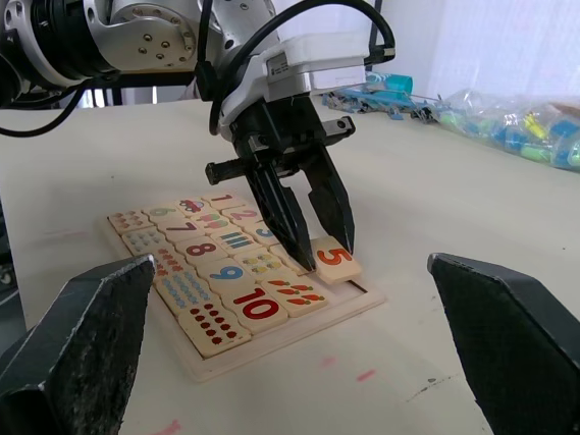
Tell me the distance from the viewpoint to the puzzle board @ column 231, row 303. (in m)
0.230 metres
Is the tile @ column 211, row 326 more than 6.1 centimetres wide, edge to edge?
no
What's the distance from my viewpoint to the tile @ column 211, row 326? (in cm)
21.4 centimetres
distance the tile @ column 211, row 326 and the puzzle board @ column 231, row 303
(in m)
0.022 metres
